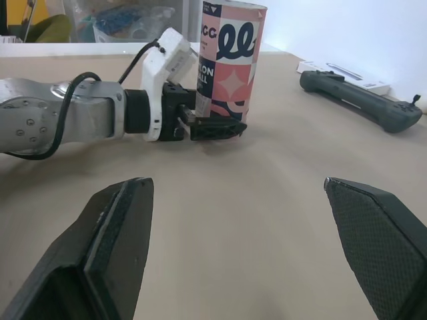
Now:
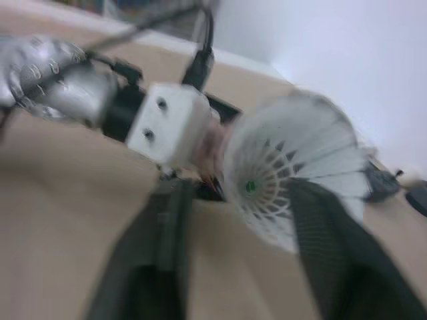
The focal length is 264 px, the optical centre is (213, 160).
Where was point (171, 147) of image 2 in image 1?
moved
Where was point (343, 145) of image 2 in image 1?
moved
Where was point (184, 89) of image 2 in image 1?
moved
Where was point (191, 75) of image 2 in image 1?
moved
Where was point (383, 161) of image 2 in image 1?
[397, 96]
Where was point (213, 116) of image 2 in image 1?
moved
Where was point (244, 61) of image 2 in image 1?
hidden
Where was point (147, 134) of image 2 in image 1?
moved
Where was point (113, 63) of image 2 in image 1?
moved
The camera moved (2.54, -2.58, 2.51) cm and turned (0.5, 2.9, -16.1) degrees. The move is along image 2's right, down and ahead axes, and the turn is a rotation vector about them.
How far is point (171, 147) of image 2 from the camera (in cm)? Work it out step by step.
Same point in image 1: it moved, so can't triangulate
Depth ≈ 15.5 cm
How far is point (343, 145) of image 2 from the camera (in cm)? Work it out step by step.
Same point in image 1: it moved, so can't triangulate
Depth ≈ 13.0 cm
